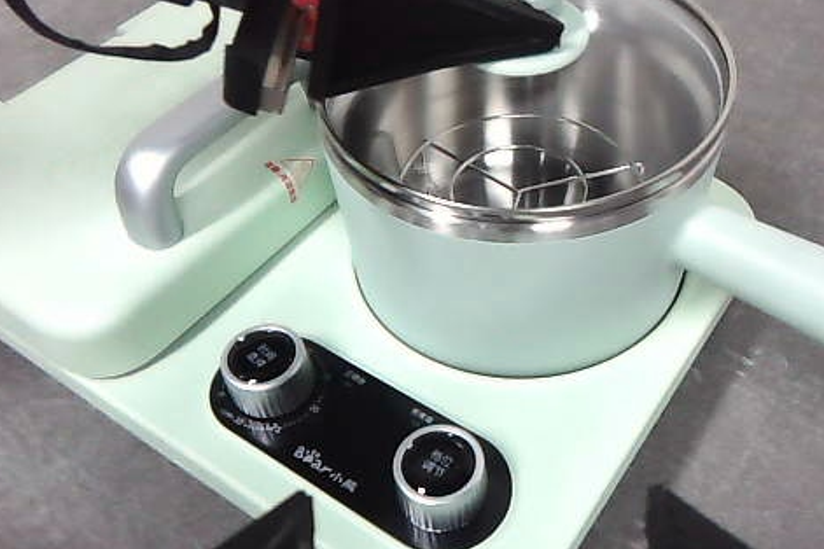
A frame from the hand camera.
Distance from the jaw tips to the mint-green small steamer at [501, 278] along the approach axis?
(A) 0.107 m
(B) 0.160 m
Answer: (B)
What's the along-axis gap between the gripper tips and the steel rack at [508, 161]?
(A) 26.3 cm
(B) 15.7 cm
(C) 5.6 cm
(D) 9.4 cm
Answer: (A)
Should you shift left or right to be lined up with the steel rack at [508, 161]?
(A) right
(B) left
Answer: (A)
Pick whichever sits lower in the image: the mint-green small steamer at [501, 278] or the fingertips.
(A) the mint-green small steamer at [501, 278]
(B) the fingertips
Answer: (B)
